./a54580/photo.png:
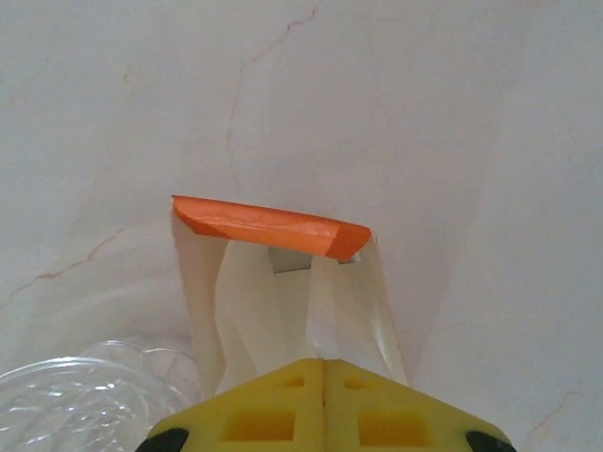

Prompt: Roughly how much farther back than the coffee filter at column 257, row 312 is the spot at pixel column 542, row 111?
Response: Around 0.044 m, I think.

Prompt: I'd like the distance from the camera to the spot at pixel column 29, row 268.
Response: Somewhere near 0.228 m.

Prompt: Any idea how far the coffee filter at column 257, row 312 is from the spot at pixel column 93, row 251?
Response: It comes to 0.090 m.

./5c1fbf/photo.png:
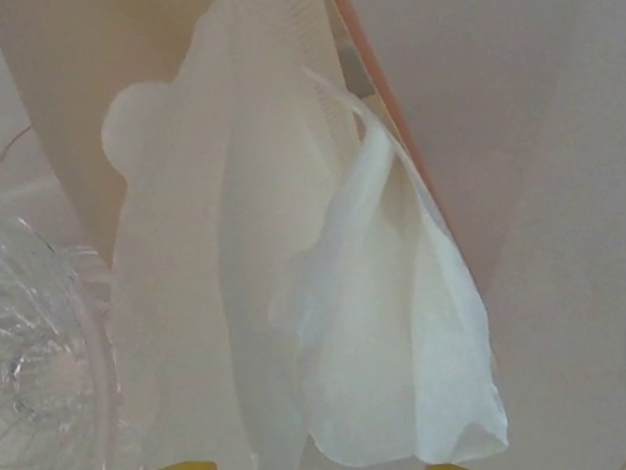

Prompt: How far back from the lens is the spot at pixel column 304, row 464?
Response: Roughly 0.202 m from the viewpoint.

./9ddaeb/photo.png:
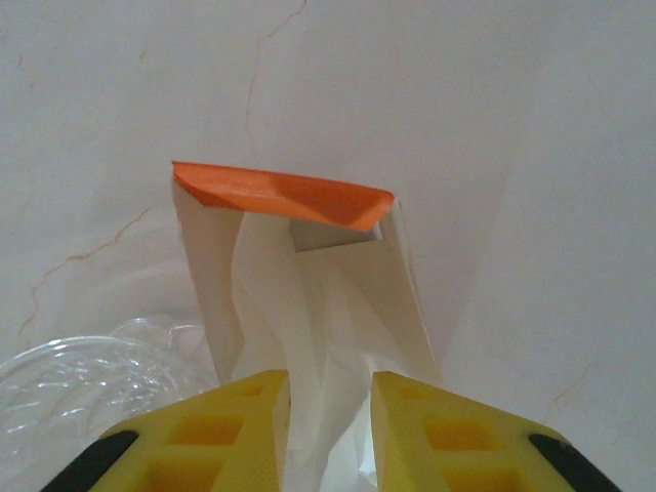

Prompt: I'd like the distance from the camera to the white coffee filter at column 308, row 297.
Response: Close to 0.223 m.

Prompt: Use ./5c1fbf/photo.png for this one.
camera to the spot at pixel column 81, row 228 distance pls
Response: The camera is 0.218 m from the spot at pixel column 81, row 228.

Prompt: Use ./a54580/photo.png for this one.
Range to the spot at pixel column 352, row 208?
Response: The spot at pixel column 352, row 208 sits about 0.250 m away.

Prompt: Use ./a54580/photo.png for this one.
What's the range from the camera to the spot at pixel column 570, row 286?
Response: About 0.260 m from the camera.

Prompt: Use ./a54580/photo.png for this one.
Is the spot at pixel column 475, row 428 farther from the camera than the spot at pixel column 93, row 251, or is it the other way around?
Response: That's the spot at pixel column 93, row 251.

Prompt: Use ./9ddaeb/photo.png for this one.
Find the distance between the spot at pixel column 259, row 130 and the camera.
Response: It's 0.220 m away.

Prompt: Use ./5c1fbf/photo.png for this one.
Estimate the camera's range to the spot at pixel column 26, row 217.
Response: 0.220 m or so.

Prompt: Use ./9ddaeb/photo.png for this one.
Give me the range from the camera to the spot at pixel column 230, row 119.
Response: Approximately 0.219 m.

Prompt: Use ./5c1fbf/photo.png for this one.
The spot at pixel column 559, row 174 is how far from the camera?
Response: 0.209 m or so.

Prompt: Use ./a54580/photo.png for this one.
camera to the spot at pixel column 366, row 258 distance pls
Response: 0.248 m or so.

